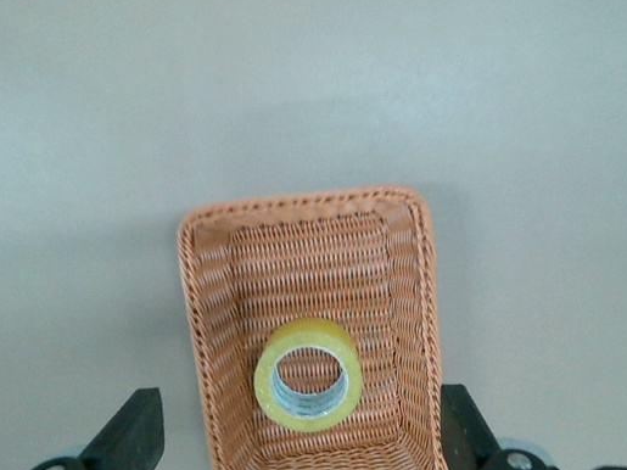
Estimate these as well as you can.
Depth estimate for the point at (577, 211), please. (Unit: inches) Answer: 19.5
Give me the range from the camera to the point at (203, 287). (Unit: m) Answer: 0.482
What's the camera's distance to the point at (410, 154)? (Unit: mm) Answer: 491
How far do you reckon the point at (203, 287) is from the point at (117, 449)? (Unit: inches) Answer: 14.4
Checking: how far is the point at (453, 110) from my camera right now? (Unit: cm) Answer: 48.1
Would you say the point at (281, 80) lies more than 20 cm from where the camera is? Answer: yes
